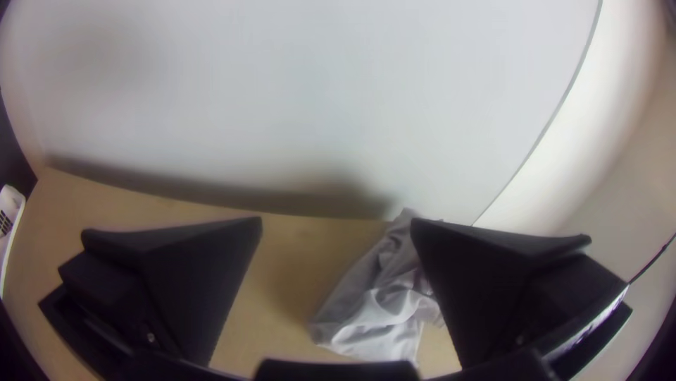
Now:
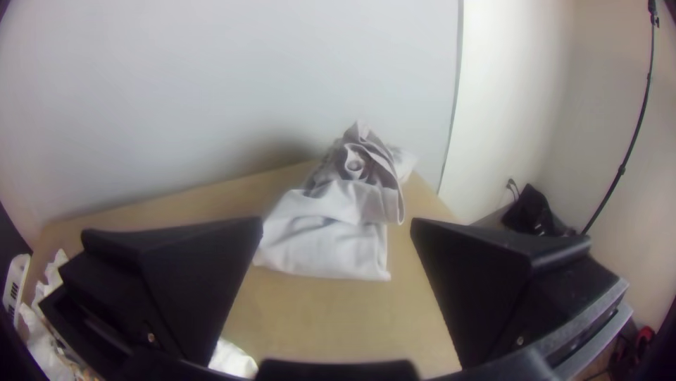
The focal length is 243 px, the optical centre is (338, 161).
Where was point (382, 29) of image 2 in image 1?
[488, 108]
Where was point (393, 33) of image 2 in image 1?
[495, 115]
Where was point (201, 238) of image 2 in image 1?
on the gripper
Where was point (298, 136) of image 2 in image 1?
[360, 176]
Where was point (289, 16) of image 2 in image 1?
[412, 60]
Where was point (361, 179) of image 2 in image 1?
[430, 297]
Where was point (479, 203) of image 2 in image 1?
hidden
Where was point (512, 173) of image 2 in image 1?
hidden
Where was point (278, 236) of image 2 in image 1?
[350, 336]
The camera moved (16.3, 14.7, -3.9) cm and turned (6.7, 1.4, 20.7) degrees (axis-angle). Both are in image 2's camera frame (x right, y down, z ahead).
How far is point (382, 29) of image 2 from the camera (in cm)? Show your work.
In image 1: (488, 108)
Lens distortion: too large to triangulate
Depth: about 51.6 cm
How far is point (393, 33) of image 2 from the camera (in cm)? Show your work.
In image 1: (495, 115)
Lens distortion: too large to triangulate
Depth: about 52.9 cm
